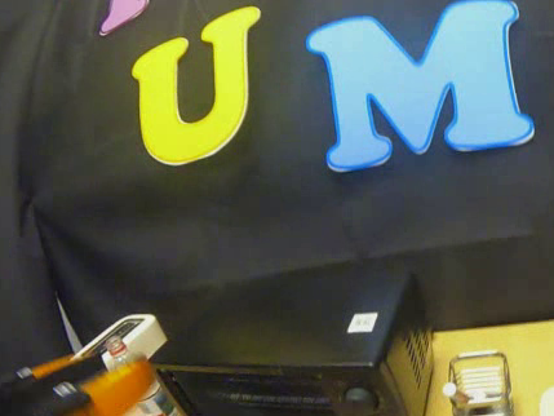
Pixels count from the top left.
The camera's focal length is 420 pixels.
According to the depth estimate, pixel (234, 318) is 59.4 cm from the camera.
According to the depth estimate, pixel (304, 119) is 71.5 cm from the camera.
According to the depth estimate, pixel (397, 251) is 68.9 cm from the camera.
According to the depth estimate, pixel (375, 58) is 64.2 cm from the camera.
